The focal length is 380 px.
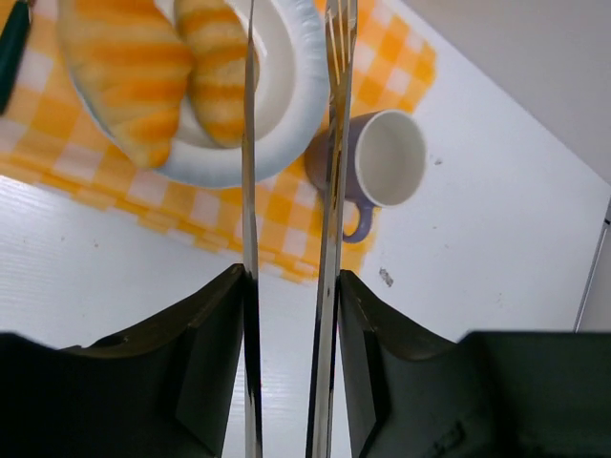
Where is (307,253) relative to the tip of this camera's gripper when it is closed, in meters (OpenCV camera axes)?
(0.008, 0.005, 0.237)

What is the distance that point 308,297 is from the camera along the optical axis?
41.5 centimetres

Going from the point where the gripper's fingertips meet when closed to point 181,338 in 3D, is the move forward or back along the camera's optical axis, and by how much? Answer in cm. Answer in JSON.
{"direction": "back", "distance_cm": 7.2}

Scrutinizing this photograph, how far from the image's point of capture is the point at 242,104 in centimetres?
28.9

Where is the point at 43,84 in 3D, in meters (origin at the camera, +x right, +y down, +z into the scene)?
(-0.186, -0.105, 0.264)

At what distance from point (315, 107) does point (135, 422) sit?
315 mm

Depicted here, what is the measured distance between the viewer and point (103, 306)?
0.311 metres

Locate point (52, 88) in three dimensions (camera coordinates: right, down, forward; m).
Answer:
(-0.182, -0.104, 0.266)

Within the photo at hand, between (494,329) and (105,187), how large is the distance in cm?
59.8

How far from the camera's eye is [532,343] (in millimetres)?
34

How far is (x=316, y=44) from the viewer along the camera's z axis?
332 millimetres

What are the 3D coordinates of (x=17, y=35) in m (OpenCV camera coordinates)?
(-0.193, -0.132, 0.249)

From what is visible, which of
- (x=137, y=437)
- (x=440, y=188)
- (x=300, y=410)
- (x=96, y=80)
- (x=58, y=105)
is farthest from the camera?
(x=440, y=188)

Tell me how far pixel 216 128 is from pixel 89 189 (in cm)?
10.5

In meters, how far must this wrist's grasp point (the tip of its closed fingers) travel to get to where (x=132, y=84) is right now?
0.175

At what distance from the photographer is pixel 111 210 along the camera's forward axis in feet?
0.990

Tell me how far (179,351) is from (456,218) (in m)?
0.513

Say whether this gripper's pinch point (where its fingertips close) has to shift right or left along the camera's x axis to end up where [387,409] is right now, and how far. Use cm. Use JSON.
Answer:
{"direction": "right", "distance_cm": 1.8}

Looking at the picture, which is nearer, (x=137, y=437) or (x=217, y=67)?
(x=137, y=437)

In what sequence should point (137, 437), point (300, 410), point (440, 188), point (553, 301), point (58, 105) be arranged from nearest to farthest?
point (137, 437) < point (58, 105) < point (300, 410) < point (440, 188) < point (553, 301)

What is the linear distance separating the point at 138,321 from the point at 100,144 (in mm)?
151

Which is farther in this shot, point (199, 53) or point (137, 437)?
point (199, 53)

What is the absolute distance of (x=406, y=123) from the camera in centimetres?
32.2

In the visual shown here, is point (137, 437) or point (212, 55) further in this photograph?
point (212, 55)

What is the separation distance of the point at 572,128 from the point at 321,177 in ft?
1.545

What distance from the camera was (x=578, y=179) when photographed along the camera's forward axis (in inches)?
26.98

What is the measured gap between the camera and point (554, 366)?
0.032m
